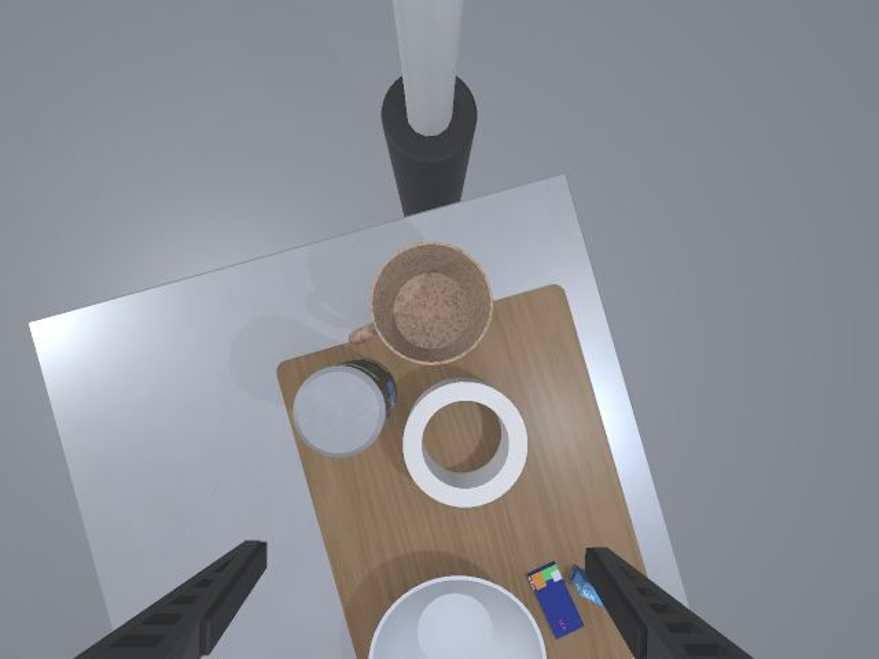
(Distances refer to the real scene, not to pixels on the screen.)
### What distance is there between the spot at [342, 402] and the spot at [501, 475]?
~16.2 cm

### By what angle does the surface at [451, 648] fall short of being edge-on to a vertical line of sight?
~90 deg

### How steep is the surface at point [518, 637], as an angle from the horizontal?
~51 deg

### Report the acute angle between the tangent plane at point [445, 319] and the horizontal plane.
~0 deg

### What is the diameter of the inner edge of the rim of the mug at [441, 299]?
~8.7 cm

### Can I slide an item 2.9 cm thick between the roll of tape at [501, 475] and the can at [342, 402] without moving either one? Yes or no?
No

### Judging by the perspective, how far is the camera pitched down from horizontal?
~89 deg

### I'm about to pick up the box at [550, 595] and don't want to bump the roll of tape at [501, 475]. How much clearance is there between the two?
~9.4 cm

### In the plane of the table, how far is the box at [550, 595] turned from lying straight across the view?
~65 deg

